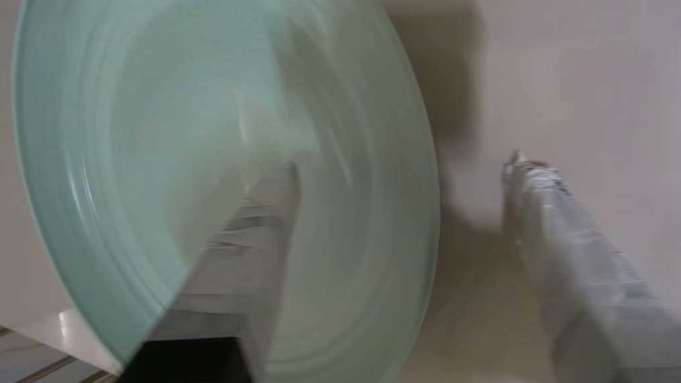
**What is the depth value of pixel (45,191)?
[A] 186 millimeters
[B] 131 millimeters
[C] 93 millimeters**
A

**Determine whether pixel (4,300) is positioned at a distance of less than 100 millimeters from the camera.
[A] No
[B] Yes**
A

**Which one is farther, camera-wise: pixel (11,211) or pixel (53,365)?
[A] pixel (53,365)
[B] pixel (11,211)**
A

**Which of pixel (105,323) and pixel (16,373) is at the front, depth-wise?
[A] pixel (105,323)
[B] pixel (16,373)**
A

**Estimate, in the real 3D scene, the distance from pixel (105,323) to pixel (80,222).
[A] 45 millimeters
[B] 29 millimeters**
A

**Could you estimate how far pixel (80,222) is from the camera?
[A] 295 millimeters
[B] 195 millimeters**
B

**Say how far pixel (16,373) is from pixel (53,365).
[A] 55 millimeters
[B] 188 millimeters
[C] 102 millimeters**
C

